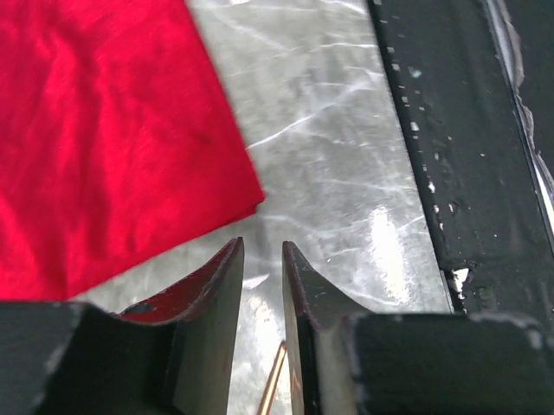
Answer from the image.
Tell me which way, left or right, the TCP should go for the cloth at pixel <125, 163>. left
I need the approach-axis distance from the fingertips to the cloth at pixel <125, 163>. 7.6 cm
